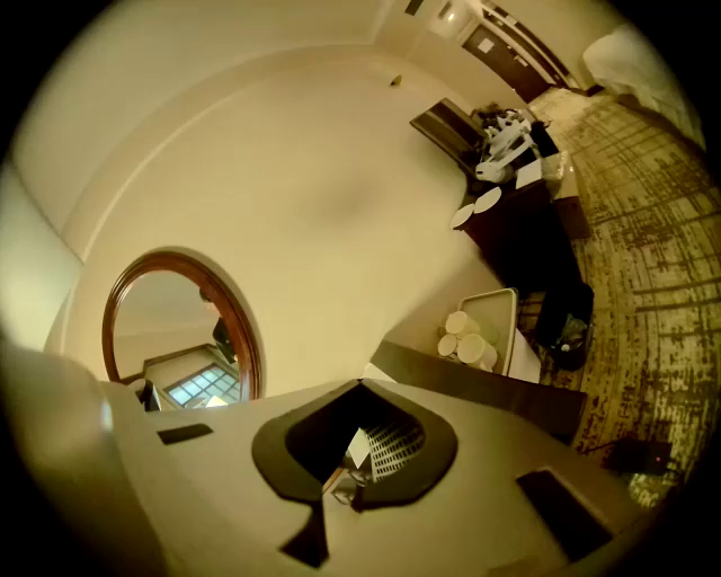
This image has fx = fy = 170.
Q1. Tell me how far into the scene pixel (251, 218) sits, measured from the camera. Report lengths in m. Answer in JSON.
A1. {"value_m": 0.500}

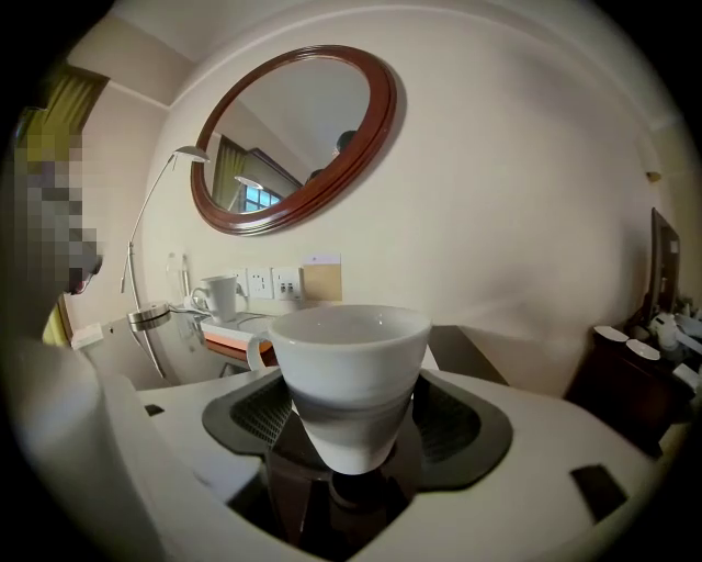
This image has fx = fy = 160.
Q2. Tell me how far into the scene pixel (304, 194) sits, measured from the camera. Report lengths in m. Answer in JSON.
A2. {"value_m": 0.362}

